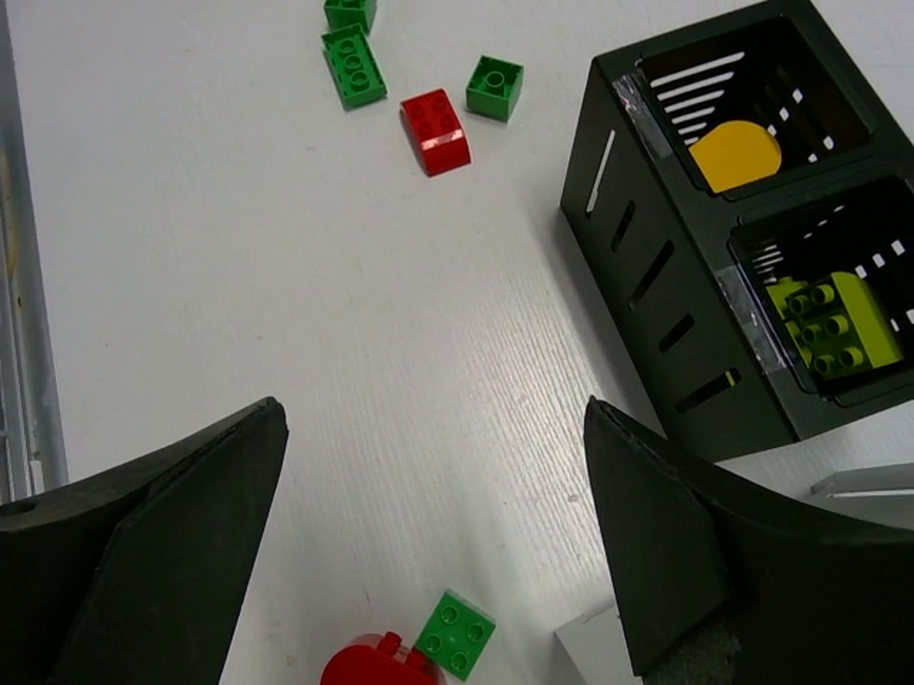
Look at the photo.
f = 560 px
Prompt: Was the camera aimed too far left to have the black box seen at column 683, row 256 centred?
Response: yes

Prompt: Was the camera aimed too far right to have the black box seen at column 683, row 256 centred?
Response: no

